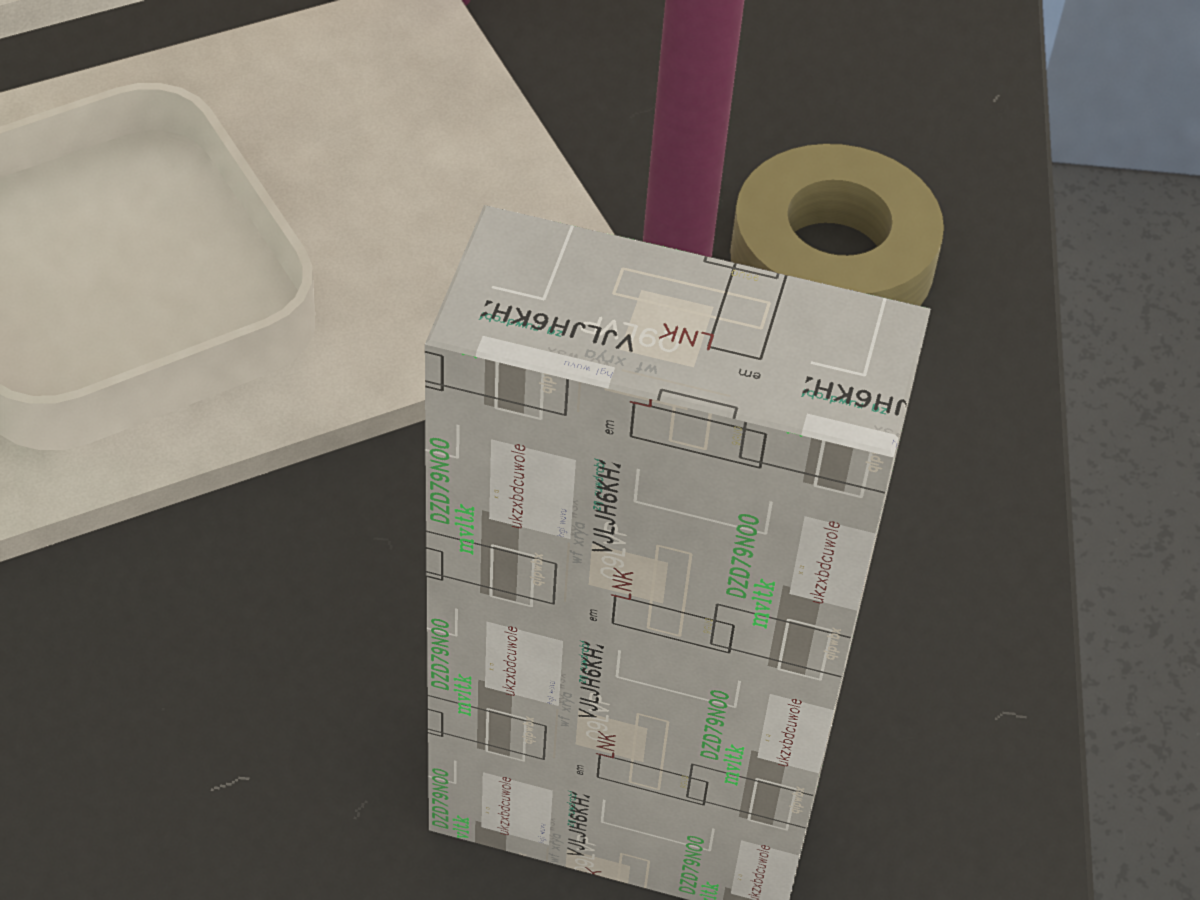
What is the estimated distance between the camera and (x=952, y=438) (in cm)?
70.2

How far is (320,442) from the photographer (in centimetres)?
68.2

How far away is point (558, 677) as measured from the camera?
541mm

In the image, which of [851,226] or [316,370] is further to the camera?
[851,226]

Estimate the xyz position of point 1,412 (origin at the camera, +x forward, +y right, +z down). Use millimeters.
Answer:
(663, -165, -10)

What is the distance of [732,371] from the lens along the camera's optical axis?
463 millimetres

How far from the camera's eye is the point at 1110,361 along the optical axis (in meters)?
1.916

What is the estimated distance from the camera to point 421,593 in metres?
0.658

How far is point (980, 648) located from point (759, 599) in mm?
174

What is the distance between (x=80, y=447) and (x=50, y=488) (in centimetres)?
1.6

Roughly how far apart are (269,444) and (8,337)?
8.5 centimetres

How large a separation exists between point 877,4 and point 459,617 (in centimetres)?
36.6

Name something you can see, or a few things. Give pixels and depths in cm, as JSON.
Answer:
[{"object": "box", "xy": [647, 549], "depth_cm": 49.6}]

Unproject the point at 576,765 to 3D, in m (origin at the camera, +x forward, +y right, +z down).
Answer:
(0.568, -0.006, 0.075)

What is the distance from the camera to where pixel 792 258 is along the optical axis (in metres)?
0.717

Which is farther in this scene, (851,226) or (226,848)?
(851,226)

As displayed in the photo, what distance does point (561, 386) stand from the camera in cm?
46.3

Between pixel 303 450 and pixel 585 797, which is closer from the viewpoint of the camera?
pixel 585 797
